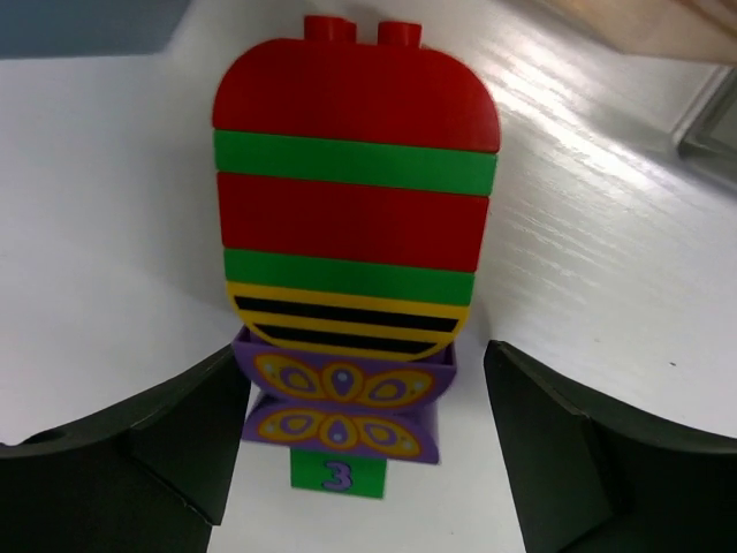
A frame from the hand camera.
- To push the grey bin at (144, 28) off the nearer of the photo's left and right edges, which side of it do I poke, right or left?
= right
- If this photo were rotated 180 degrees, which would then sit nearer the bottom edge, the green brick at (349, 475) or the purple brick at (320, 379)?
= the purple brick
